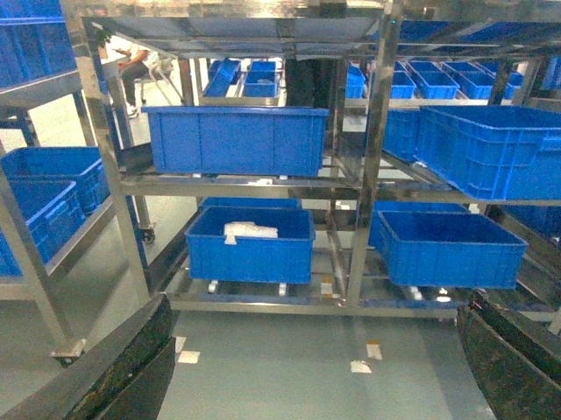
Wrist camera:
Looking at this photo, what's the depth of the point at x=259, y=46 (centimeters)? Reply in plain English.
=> The point at x=259, y=46 appears at a camera distance of 111 centimeters.
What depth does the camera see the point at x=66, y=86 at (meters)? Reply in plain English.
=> Seen from the camera, the point at x=66, y=86 lies at a depth of 1.09 meters.
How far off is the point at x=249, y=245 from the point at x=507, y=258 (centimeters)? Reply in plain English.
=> Measured point to point, the point at x=507, y=258 and the point at x=249, y=245 are 84 centimeters apart.
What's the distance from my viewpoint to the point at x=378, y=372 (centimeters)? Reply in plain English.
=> The estimated depth of the point at x=378, y=372 from the camera is 121 centimeters.
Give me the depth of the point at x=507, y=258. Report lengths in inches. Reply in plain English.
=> The distance from the camera to the point at x=507, y=258 is 45 inches.
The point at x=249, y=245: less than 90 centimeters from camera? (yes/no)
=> No
